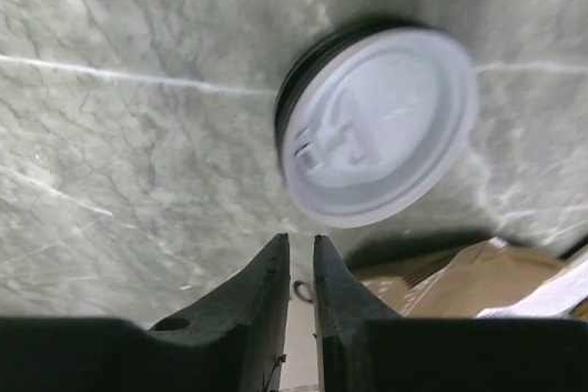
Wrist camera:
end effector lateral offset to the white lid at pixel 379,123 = right by 3.4 centimeters
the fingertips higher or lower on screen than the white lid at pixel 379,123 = lower
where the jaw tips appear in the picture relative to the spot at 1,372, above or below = above
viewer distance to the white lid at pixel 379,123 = 19.8 centimeters
